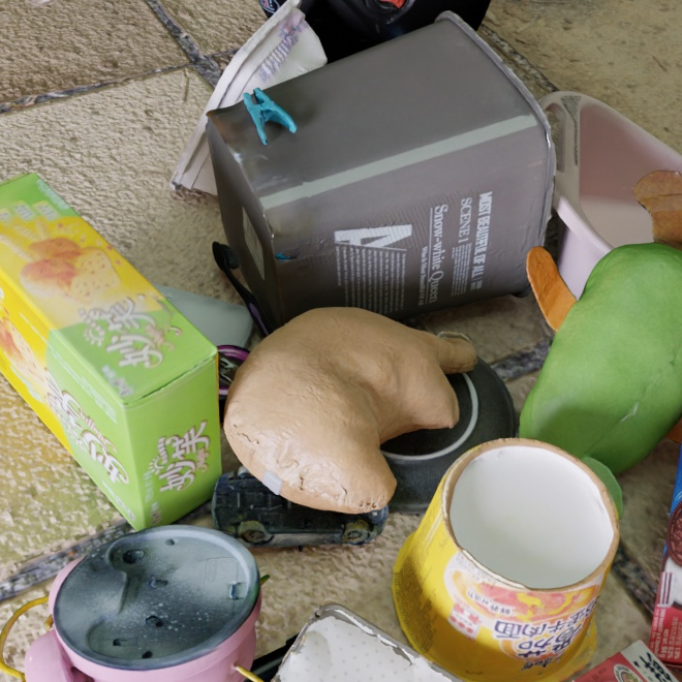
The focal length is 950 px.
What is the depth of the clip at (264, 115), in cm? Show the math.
Edge pixels: (244, 93), (267, 144)
Actual size ~ 4.0 cm
Apparent size = sqrt((267 - 244)**2 + (144 - 93)**2) = 56 px
Depth = focal length * actual size / apparent size = 950 * 4.0 / 56 = 67.9 cm
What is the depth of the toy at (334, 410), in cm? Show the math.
Edge pixels: (224, 412), (459, 410)
Actual size ~ 16.5 cm
Apparent size = sqrt((459 - 224)**2 + (412 - 410)**2) = 235 px
Depth = focal length * actual size / apparent size = 950 * 16.5 / 235 = 66.7 cm
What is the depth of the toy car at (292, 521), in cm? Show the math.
Edge pixels: (213, 490), (380, 533)
Actual size ~ 11.7 cm
Apparent size = sqrt((380 - 213)**2 + (533 - 490)**2) = 172 px
Depth = focal length * actual size / apparent size = 950 * 11.7 / 172 = 64.6 cm
